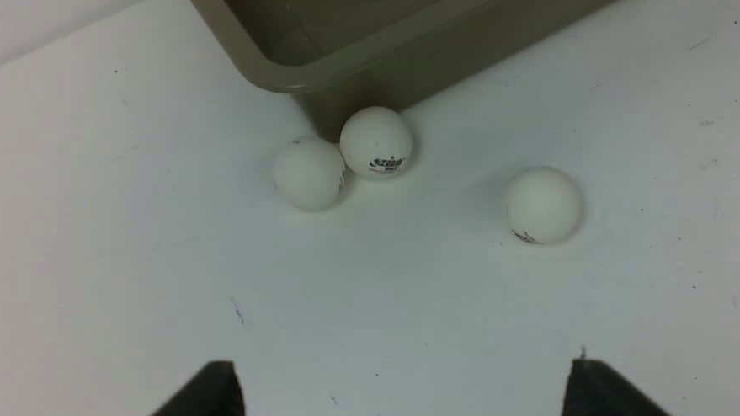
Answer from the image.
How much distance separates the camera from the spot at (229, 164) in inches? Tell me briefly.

Depth: 17.6 inches.

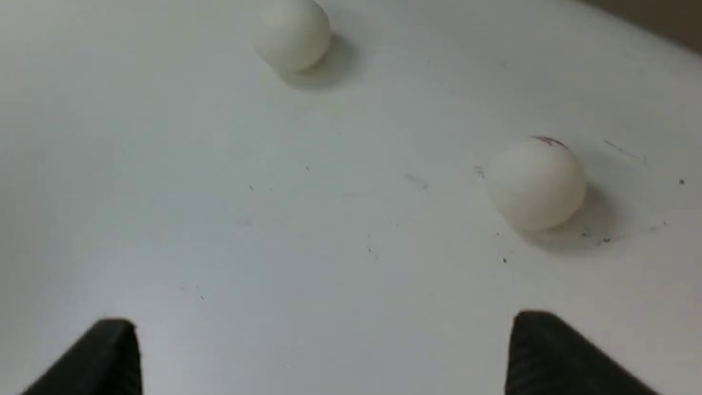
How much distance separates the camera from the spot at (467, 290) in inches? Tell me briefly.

Depth: 14.6 inches.

